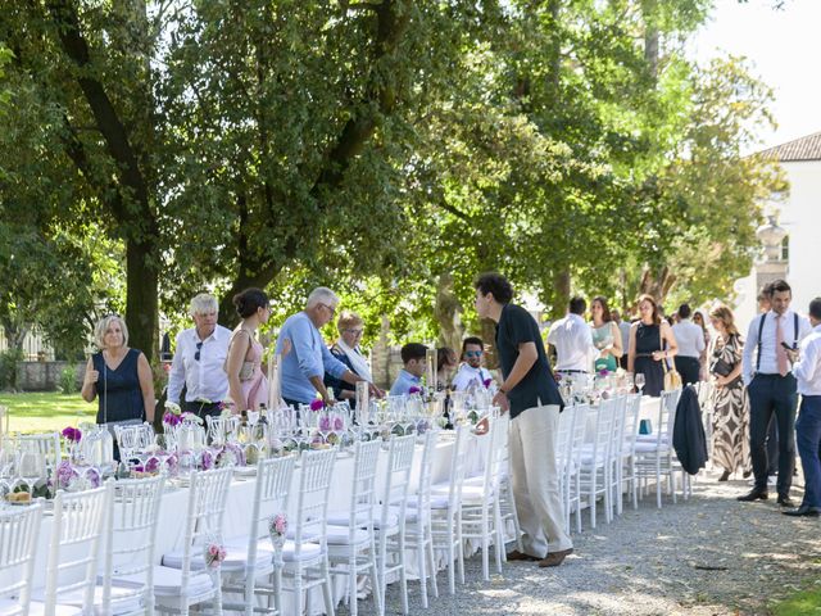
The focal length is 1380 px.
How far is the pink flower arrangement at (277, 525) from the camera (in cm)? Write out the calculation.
Edges: (278, 514), (278, 537)
Real size ≈ 11.5 cm
Apparent size = 537 − 514 = 23 px
Distance from the camera = focal length × real size ÷ apparent size = 1380 × 11.5 ÷ 23 = 690.0 cm
